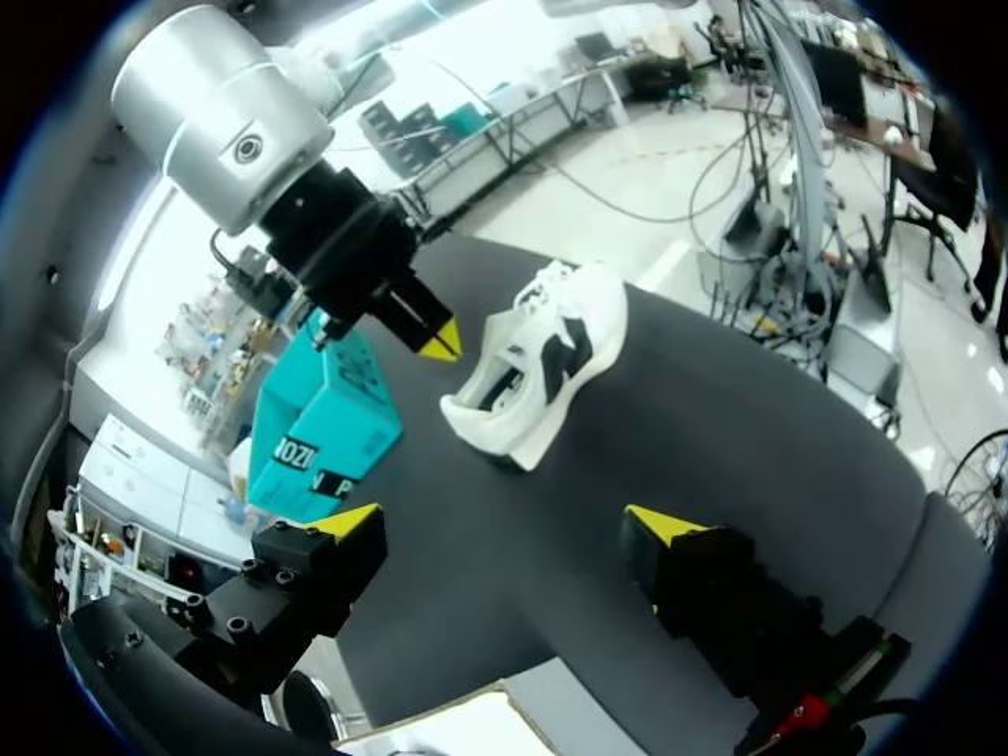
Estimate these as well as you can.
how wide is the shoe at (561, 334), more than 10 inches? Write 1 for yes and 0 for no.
0
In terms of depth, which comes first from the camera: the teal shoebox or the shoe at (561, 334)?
the shoe
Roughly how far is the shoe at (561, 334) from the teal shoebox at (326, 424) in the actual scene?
approx. 13.8 inches
